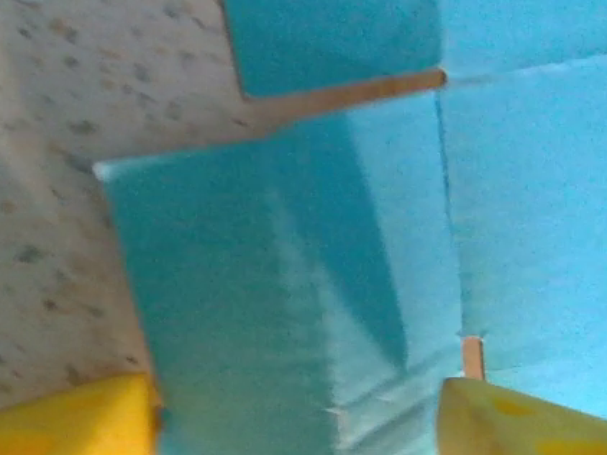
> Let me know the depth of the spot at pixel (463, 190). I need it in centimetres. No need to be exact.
Its depth is about 11 centimetres.
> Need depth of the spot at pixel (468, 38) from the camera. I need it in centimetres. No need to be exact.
That's 10 centimetres.
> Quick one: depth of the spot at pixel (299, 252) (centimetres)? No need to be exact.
10 centimetres, roughly.
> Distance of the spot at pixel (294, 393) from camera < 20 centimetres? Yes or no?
Yes
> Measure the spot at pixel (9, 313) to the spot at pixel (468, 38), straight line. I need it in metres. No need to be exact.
I get 0.09 metres.
